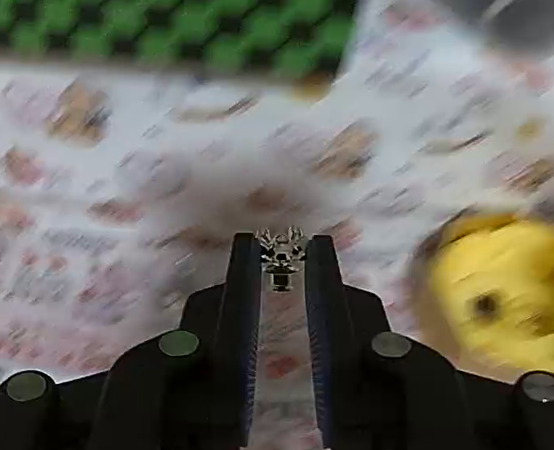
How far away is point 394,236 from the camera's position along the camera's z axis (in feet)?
1.036

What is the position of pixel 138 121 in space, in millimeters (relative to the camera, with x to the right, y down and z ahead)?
(-67, -48, 228)

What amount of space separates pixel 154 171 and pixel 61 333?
0.101 metres

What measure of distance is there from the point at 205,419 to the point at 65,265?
8.99 inches

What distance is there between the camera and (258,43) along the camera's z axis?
7.07 inches

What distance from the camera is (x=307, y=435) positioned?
23.3cm

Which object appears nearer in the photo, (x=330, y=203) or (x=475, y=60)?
(x=475, y=60)

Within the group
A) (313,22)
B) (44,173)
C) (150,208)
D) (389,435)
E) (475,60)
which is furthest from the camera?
(150,208)

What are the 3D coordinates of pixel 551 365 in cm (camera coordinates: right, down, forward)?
(14.4, 8.3, 23.0)

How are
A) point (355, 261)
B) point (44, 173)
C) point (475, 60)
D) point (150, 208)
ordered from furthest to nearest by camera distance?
point (355, 261) → point (150, 208) → point (44, 173) → point (475, 60)

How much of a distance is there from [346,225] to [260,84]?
0.118 m

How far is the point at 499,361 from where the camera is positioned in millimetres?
239

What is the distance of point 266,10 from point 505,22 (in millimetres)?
144

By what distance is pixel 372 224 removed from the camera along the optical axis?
30.3 centimetres

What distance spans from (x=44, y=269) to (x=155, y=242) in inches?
2.74

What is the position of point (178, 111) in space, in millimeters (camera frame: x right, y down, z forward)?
(-47, -53, 225)

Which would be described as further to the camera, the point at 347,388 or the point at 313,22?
the point at 313,22

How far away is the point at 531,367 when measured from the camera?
9.07 inches

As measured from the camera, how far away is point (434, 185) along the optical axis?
0.926 feet

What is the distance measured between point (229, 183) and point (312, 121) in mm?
57

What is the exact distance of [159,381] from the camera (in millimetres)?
72

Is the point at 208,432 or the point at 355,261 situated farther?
the point at 355,261

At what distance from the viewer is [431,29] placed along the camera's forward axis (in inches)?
9.30
